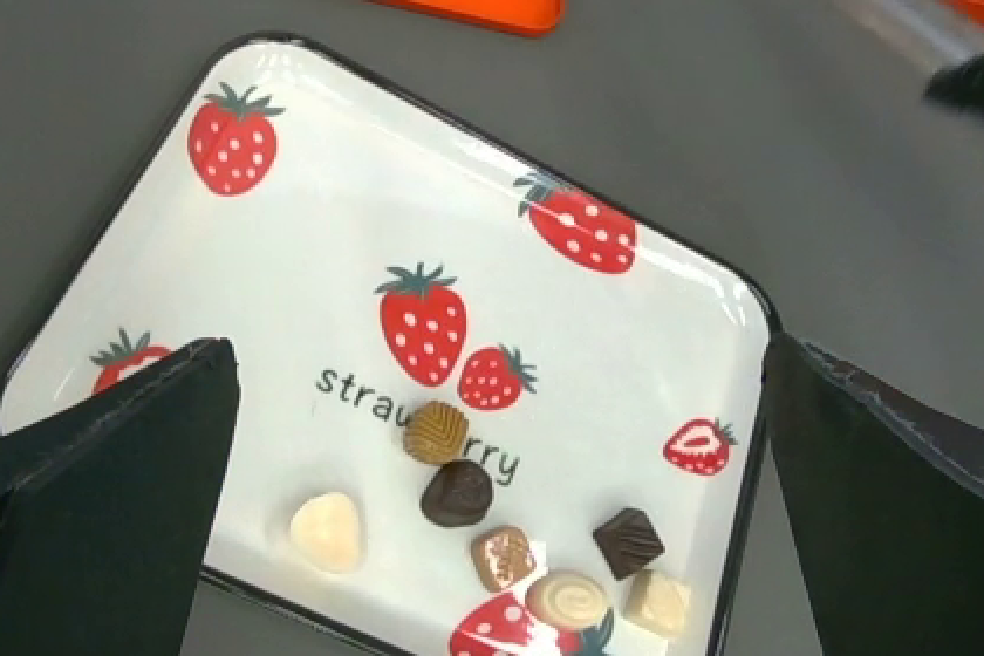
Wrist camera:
| breadth of the loose chocs at pixel (458,493) | 30 mm. |
| breadth of the white strawberry tray at pixel (315,214) | 351 mm. |
